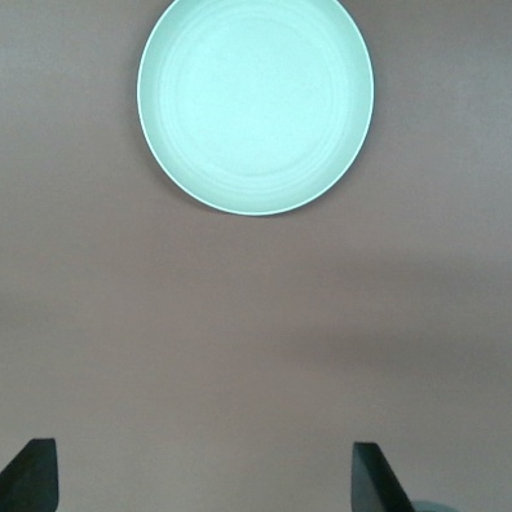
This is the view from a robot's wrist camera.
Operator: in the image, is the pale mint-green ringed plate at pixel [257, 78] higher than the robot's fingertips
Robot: Yes.
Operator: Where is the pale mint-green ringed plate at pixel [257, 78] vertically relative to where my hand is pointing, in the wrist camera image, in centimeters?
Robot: To bring the jaws onto the pale mint-green ringed plate vertically in the wrist view, the gripper should travel 20.9 centimeters up.
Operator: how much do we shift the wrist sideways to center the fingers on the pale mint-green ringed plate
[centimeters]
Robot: The left/right gap between the gripper fingers and the pale mint-green ringed plate measures 2.9 centimeters to the right.
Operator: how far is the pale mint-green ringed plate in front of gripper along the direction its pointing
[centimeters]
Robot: Along where the gripper points, the separation between its tips and the pale mint-green ringed plate is 35.0 centimeters.
